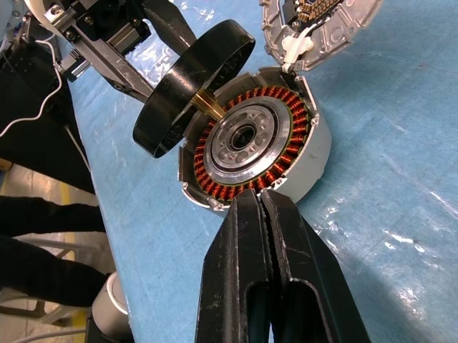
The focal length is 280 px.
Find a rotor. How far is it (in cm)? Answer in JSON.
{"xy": [194, 78], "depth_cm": 11.7}
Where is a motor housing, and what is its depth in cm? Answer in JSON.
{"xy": [247, 139], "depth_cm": 15.8}
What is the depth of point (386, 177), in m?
0.13
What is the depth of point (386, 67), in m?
0.15
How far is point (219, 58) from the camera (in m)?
0.12
